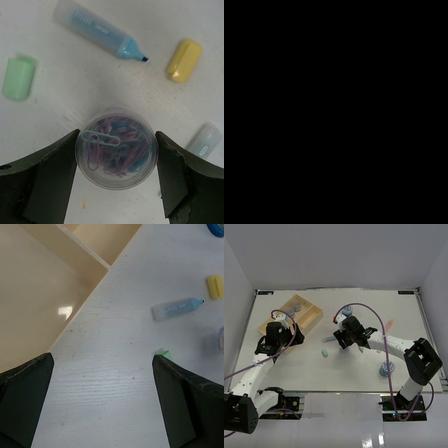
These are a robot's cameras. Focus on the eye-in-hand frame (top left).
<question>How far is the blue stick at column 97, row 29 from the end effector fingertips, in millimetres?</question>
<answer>Distance is 107mm.</answer>
